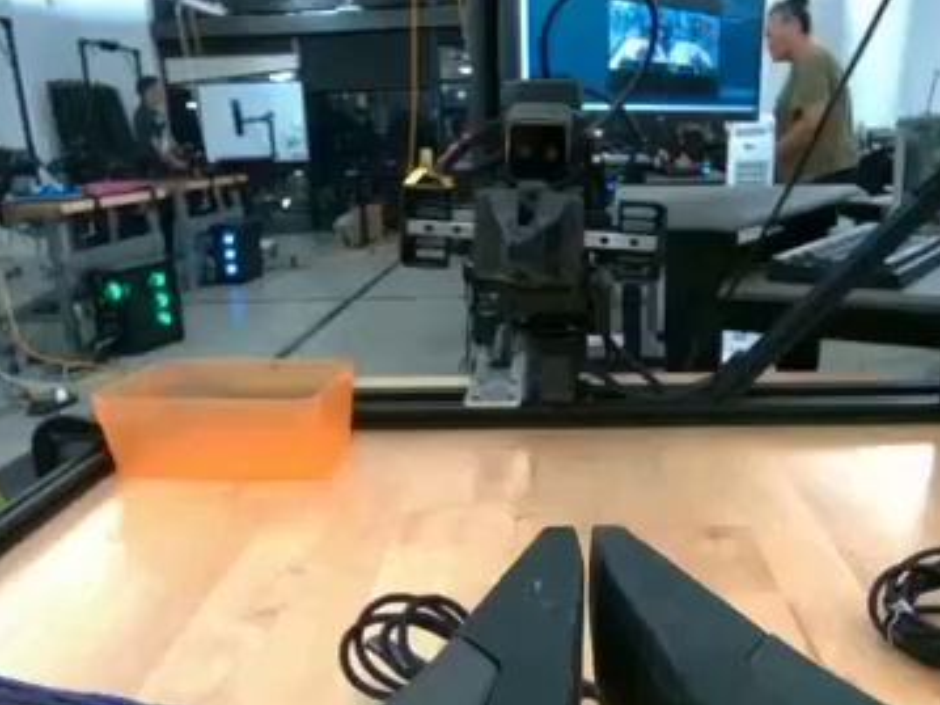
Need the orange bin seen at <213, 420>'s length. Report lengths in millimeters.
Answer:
Maybe 190 mm.
